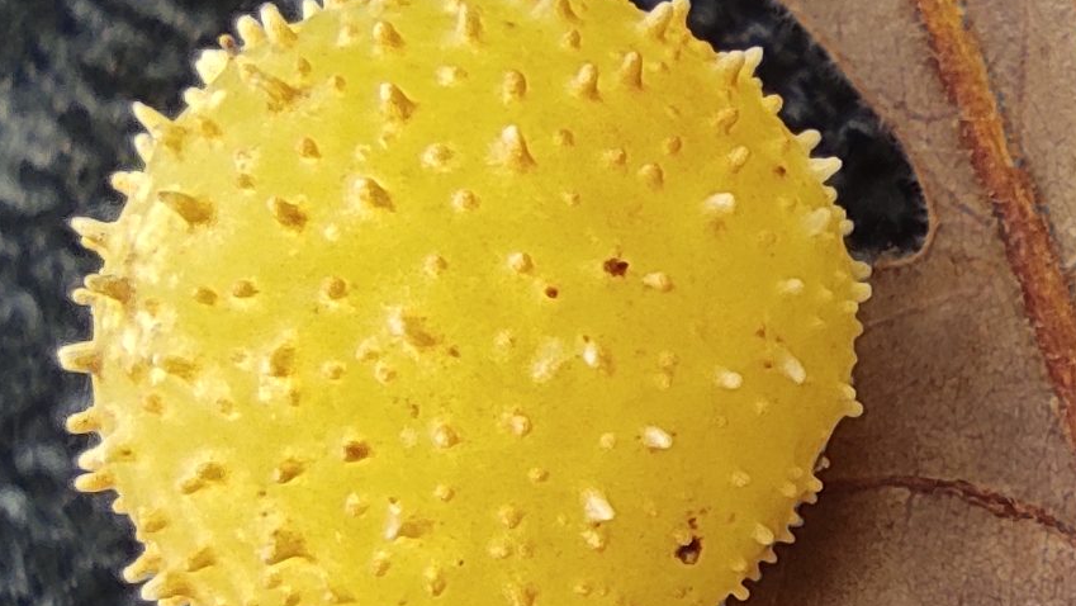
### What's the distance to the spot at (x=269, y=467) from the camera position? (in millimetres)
Maybe 61 millimetres.

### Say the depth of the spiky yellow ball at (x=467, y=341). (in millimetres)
60 millimetres, roughly.

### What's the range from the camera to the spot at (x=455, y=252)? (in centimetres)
About 6.0 centimetres from the camera.

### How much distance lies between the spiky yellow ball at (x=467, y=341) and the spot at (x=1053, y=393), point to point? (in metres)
0.017 metres

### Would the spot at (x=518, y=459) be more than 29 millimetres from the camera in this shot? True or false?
true

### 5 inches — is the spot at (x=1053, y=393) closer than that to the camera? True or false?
true

